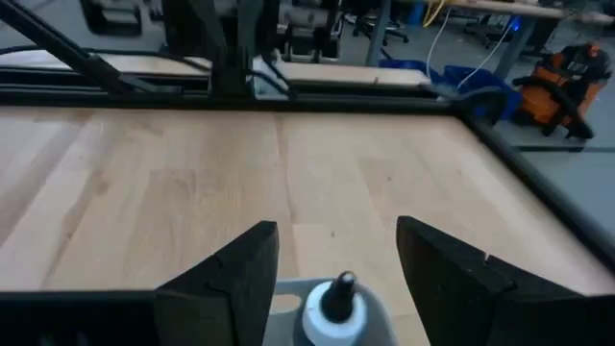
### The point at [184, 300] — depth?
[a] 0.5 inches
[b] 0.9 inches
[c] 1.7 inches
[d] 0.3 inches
[c] 1.7 inches

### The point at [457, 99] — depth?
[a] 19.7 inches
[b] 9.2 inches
[a] 19.7 inches

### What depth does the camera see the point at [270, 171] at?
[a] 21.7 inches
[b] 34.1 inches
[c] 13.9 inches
[c] 13.9 inches

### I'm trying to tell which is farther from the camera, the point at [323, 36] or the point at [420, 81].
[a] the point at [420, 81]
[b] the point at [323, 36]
[a] the point at [420, 81]

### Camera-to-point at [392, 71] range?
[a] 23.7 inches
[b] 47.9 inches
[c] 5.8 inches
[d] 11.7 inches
[a] 23.7 inches

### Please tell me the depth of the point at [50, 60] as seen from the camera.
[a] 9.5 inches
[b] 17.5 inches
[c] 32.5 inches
[b] 17.5 inches

